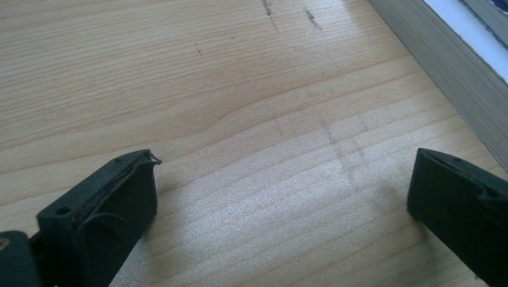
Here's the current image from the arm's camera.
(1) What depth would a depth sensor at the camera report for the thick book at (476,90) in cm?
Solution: 10.3
